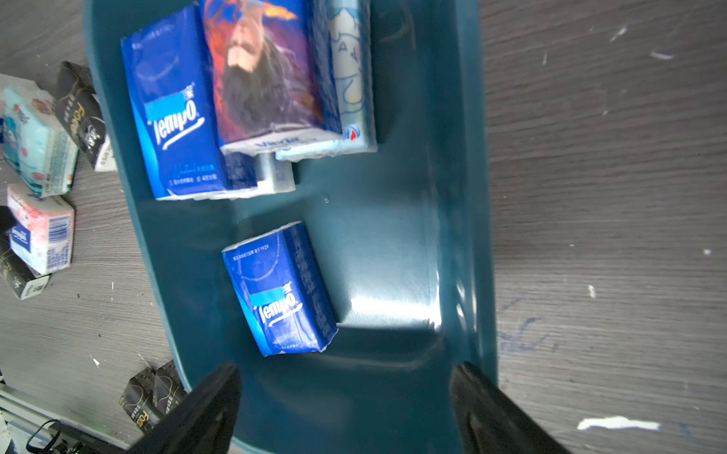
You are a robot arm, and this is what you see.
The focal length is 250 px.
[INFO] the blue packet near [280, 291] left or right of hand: Left.
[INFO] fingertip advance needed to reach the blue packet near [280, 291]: 5.8cm.
